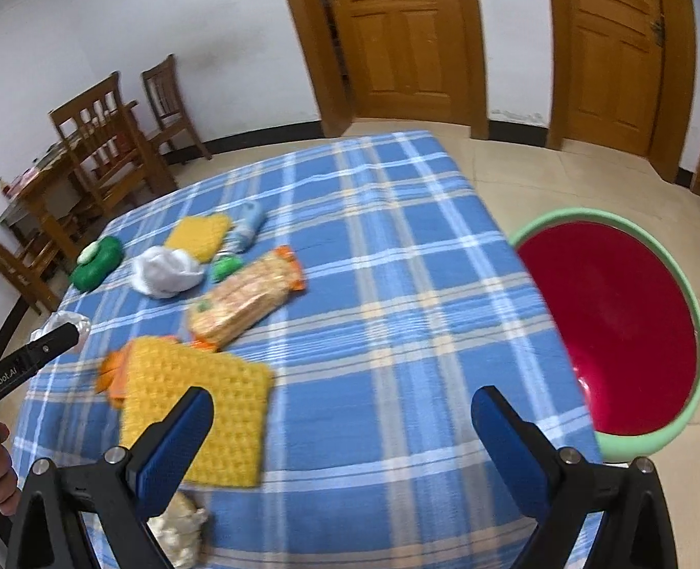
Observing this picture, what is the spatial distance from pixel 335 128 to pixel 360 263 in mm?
1835

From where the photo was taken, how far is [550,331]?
0.556 ft

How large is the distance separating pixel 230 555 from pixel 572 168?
1.821 meters

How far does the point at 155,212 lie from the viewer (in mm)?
409

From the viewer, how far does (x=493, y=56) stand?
1140 mm

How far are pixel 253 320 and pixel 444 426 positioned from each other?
147 millimetres

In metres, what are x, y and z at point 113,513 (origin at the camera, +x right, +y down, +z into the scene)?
(-0.050, 0.048, 0.039)

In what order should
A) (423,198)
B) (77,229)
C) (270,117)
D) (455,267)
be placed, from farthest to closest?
1. (270,117)
2. (77,229)
3. (423,198)
4. (455,267)

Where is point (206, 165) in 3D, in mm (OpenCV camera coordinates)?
(-1060, -896, 2048)

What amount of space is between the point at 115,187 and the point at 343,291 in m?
1.509

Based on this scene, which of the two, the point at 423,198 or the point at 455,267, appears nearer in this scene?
the point at 455,267

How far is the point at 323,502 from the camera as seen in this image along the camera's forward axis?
0.437 feet

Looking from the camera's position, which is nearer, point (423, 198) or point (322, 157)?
point (423, 198)

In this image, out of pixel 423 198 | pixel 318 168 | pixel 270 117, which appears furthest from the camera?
pixel 270 117

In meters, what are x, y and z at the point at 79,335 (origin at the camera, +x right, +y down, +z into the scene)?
(-0.209, 0.036, 0.174)

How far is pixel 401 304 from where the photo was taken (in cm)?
20.9

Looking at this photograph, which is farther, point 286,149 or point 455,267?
point 286,149

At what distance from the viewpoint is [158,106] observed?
6.051 ft

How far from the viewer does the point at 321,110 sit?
1.710 meters

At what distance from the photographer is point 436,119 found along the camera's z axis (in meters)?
1.750

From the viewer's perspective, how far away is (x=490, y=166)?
4.358ft

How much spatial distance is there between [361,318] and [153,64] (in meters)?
2.610

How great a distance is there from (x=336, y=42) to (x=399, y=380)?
2.202 m
